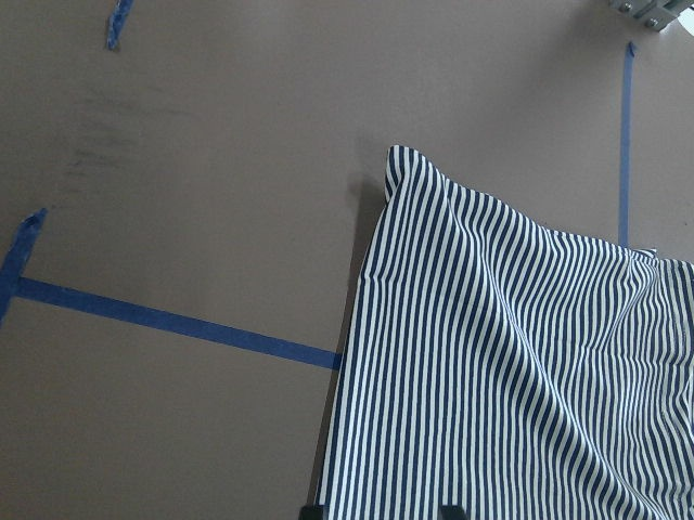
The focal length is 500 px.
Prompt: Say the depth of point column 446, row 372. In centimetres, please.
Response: approximately 32.1 centimetres

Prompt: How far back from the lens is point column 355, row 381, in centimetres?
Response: approximately 29.7 centimetres

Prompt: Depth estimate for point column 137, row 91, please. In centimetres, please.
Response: approximately 29.4 centimetres

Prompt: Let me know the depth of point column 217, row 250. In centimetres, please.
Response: approximately 29.0 centimetres

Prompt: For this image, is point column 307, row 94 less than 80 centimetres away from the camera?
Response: yes

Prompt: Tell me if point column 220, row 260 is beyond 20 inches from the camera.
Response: no

